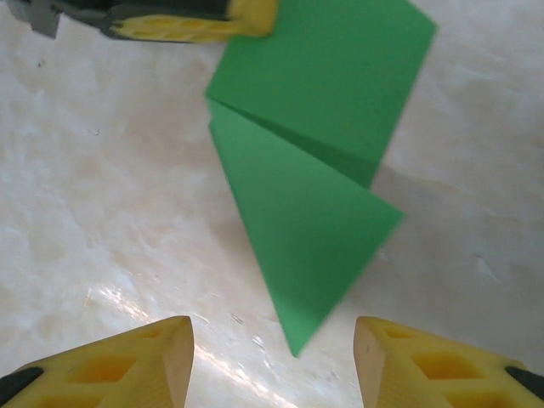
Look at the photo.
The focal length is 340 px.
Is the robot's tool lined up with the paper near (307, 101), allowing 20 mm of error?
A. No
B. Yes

A

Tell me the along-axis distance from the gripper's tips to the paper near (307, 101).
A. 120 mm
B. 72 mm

A

